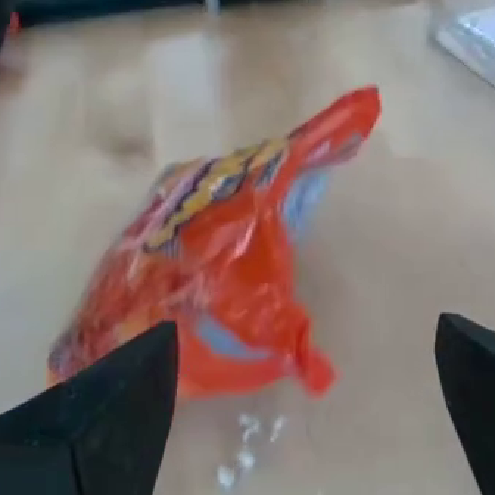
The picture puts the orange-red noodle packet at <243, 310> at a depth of 13.9 cm.
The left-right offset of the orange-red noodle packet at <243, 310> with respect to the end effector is 1.4 cm to the left.
